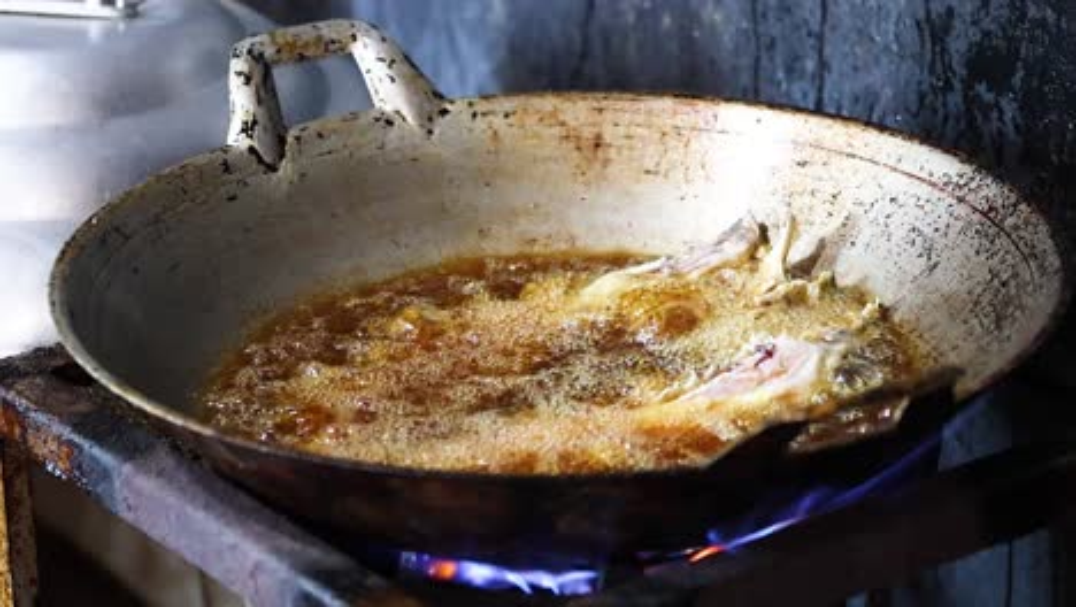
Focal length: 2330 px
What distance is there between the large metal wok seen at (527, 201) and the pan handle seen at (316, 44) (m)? 0.137
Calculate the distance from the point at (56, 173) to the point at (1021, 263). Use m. 0.509
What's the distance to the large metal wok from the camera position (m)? 1.198
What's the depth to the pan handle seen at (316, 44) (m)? 1.152
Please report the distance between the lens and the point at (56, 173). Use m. 1.215
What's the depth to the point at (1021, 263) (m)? 1.002
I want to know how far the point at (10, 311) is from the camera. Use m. 1.192
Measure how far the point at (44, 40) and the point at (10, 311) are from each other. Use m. 0.160
